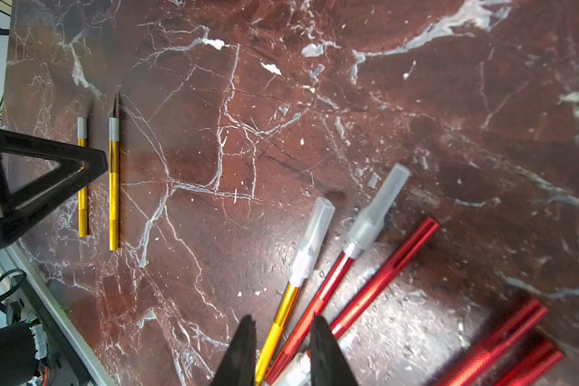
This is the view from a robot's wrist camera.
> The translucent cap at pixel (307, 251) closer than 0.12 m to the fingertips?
Yes.
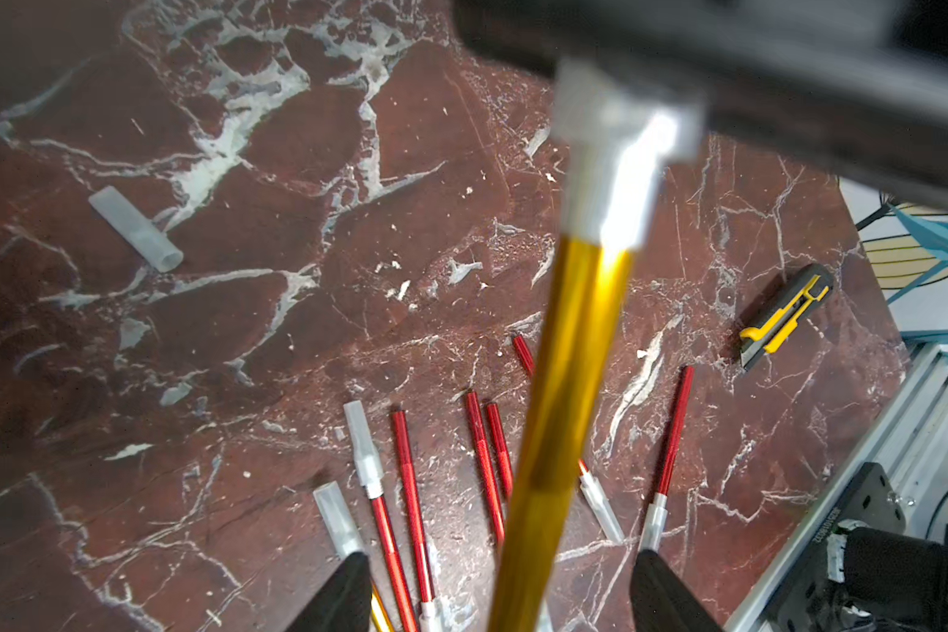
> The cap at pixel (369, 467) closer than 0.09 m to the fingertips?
No.
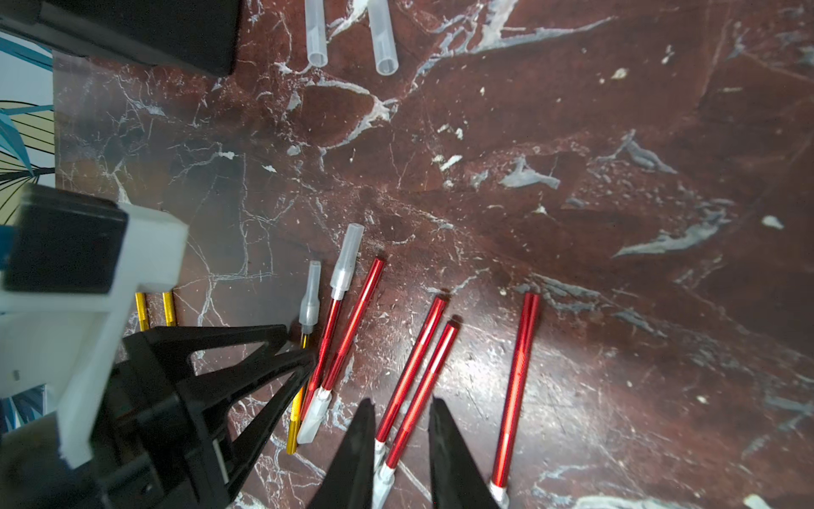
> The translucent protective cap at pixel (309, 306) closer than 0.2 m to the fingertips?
Yes.
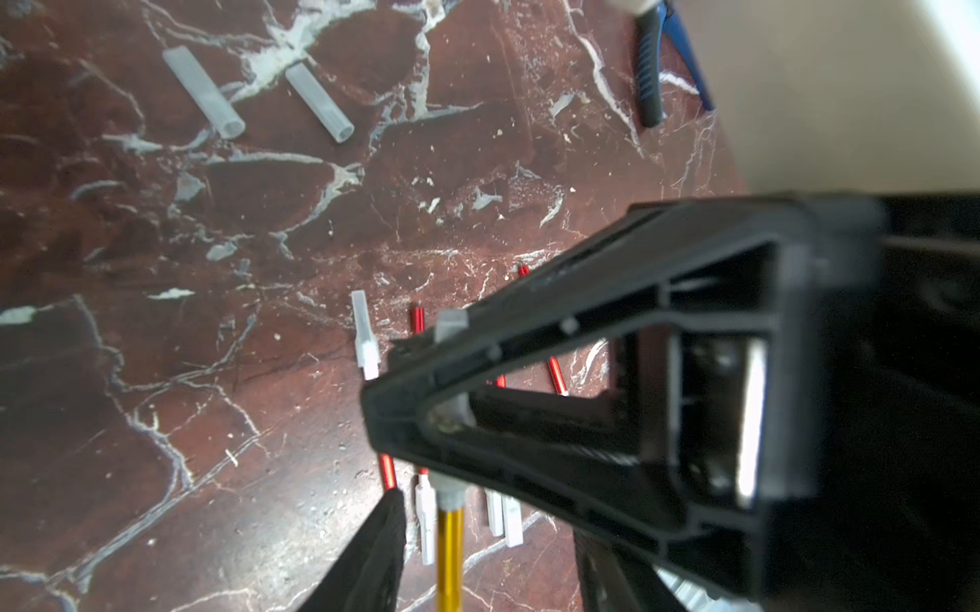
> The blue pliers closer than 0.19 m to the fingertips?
No.
